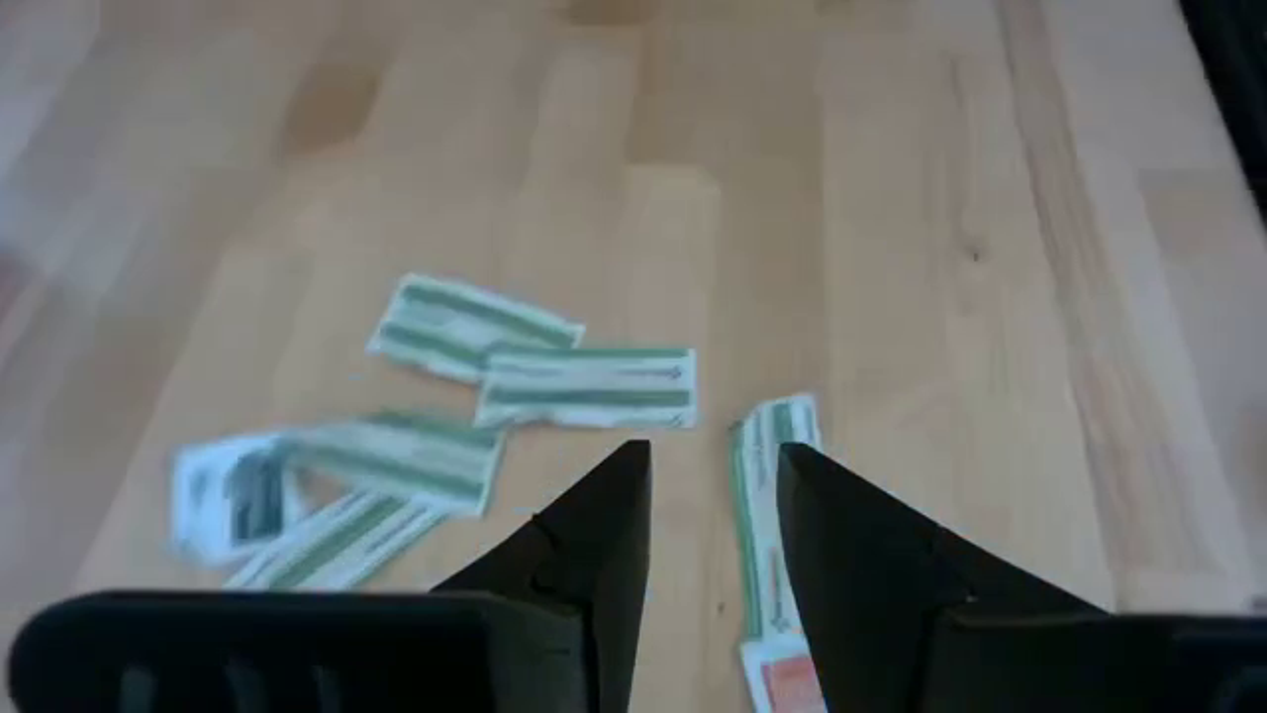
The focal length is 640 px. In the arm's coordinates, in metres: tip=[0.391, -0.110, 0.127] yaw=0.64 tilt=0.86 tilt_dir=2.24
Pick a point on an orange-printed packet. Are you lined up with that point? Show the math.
Orange-printed packet: at (780, 672)
Where the gripper would land, going straight down: (680, 597)
Offset right in the image ≈ 0.032 m
Offset up in the image ≈ -0.024 m
Image right, in the arm's axes = (cos(yaw), sin(yaw)) = (cos(0.64), sin(0.64)) = (0.802, 0.597)
Image up, in the arm's axes = (-sin(yaw), cos(yaw)) = (-0.597, 0.802)
Move = offset right × image right + offset up × image up = 0.032 × (0.802, 0.597) + (-0.024) × (-0.597, 0.802) = (0.040, 0.000) m
New position = tip + move = (0.391, -0.110) + (0.040, 0.000) = (0.431, -0.110) m
Length of the move = √(0.040² + 0.000²) = 0.040 m
Lined up (within 0.02 m)? 0.040 ≥ 0.02, so no
